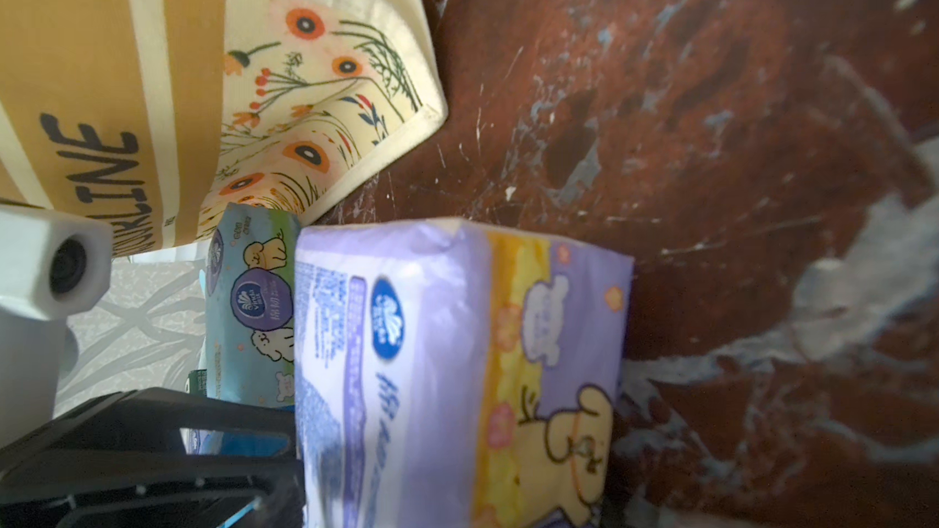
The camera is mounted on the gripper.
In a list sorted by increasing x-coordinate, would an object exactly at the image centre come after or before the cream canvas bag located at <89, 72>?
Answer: after
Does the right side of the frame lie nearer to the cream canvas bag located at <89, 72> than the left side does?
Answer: no
